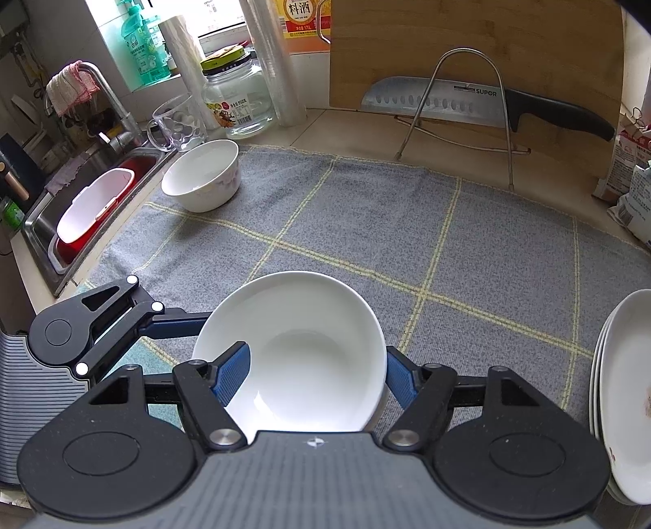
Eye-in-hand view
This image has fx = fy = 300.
> How far does the grey checked mat at pixel (407, 228) lie from the point of view of this shot in centimeters?
28.4
> Compute the depth of the point at (119, 283) in camera coordinates. Measure in centimeters.
16.5
> Now determine: the wooden cutting board at pixel (468, 41) or the point at (285, 285), which is farther from the camera?
wooden cutting board at pixel (468, 41)
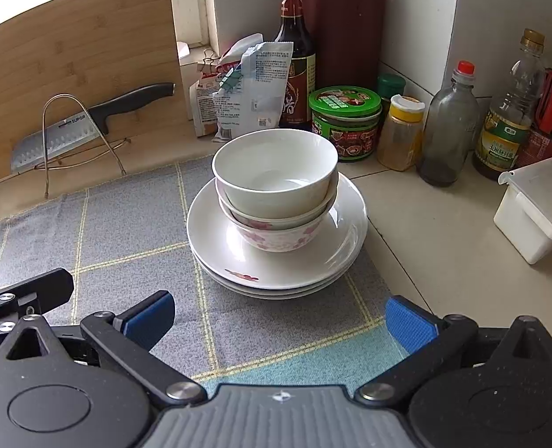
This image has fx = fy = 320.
> How far does the knife block at pixel (343, 31) lie from the point of view of this shot in centimeters?
42.0
> Compute the depth of the grey checked cloth at pixel (129, 235) in camera coordinates. Measure in centimeters.
37.6
> Now determine: the point at (100, 110) or the point at (318, 254), which is farther from the camera?
point at (100, 110)
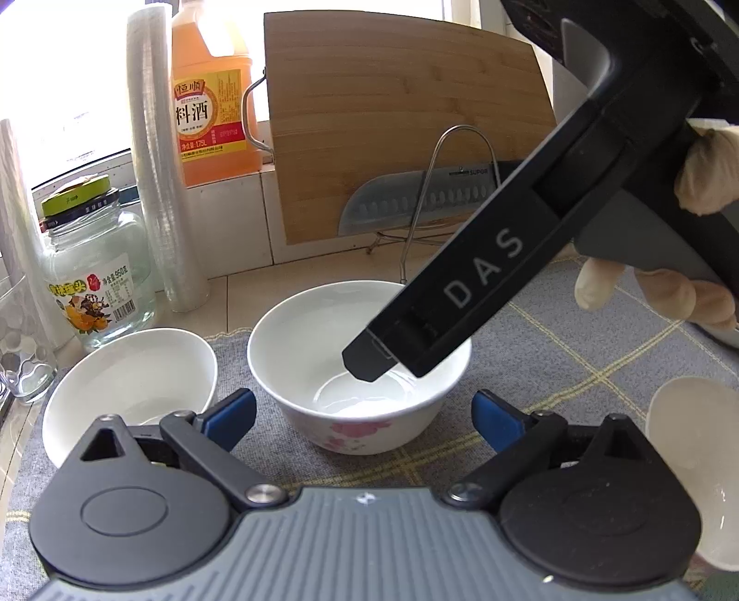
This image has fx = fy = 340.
> How far does the point at (530, 494) lie from the point of view of this shot in centimeters?
5.5
> Compute the depth of the flowered bowl at pixel (308, 366) in camera coordinates. Measure in centimeters.
20.2
> Now determine: the point at (477, 307) or the point at (309, 58), which is farther from the camera?
point at (309, 58)
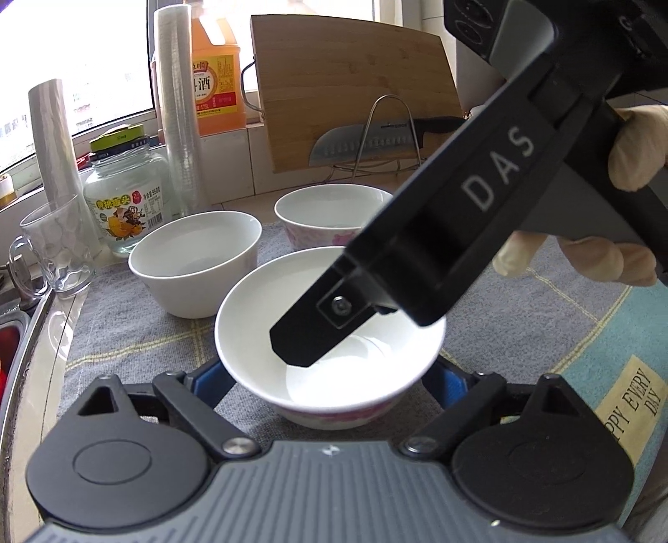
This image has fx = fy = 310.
> How far does the cutting board at pixel (351, 84) lie from the point of view of this shot in centimeters?
38.5
> Compute the depth of the orange bottle at pixel (215, 79) in camera coordinates. Measure in centimeters.
35.6
> Now determine: the grey checked cloth at pixel (146, 334) or the pink-patterned bowl at pixel (330, 217), which is farther from the camera?
pink-patterned bowl
